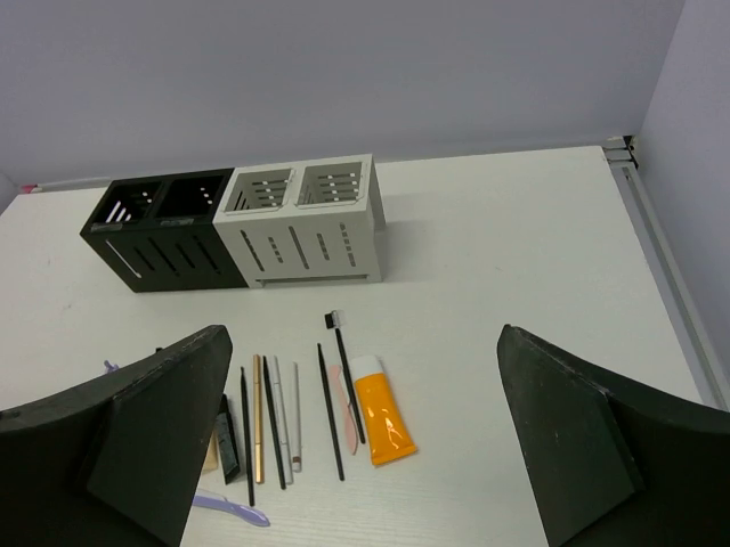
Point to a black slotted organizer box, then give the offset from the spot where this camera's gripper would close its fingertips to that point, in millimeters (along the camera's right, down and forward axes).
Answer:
(165,228), offset (-238, -74, 398)

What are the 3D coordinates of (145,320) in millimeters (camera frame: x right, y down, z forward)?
(-302, 69, 626)

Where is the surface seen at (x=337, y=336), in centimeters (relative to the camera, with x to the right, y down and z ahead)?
(-2.9, 8.0, 55.2)

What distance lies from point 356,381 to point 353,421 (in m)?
0.042

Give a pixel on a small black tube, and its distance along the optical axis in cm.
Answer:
(228, 439), 47.6 cm

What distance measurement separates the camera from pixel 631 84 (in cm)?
64.6

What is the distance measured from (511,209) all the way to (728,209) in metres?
0.243

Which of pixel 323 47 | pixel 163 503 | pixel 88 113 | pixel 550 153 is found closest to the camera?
pixel 163 503

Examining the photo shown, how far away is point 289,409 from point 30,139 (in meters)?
0.768

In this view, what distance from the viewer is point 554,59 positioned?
631mm

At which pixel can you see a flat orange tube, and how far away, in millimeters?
[381, 423], 460 millimeters

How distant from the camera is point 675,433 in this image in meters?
0.063

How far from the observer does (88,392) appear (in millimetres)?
89

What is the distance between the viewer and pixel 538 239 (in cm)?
59.3

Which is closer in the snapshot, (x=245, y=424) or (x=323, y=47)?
(x=245, y=424)

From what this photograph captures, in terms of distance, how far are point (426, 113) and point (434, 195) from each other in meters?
0.142

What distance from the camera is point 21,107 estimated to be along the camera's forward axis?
79.2cm

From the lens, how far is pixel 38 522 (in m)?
0.067

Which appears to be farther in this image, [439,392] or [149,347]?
[149,347]

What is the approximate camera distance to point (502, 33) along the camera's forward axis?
0.610m
